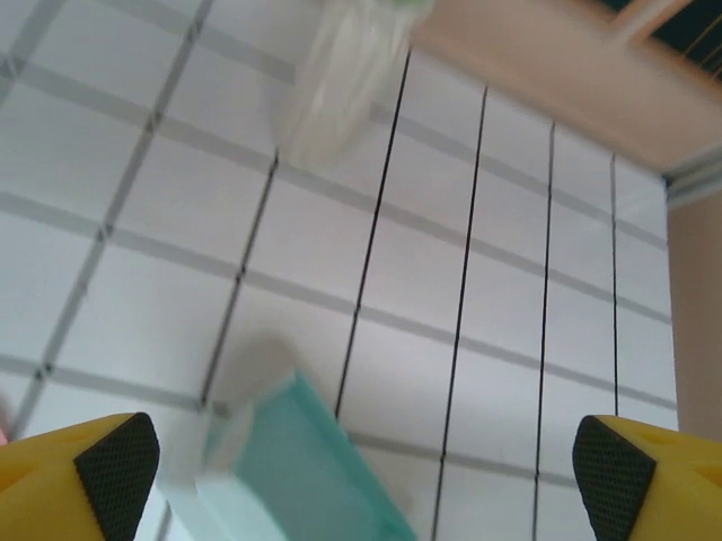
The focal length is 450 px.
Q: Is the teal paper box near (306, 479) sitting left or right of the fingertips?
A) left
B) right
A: A) left
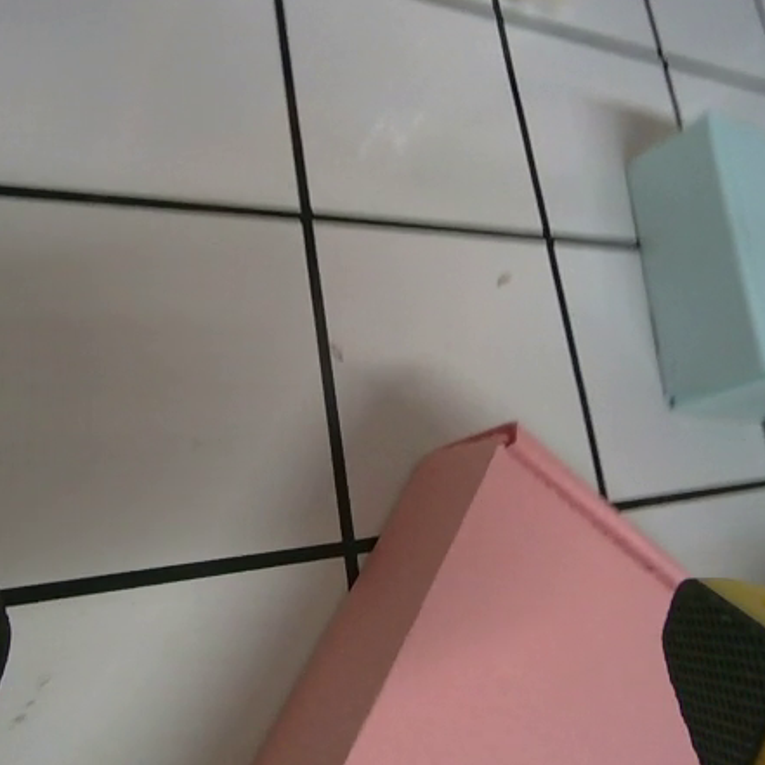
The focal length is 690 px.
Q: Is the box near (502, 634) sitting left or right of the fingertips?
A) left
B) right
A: B) right
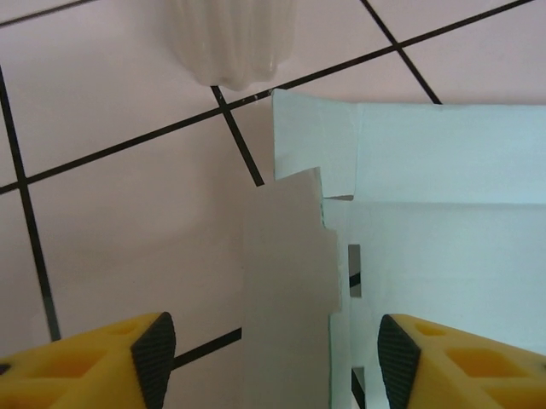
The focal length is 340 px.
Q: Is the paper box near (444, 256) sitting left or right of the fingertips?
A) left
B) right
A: B) right
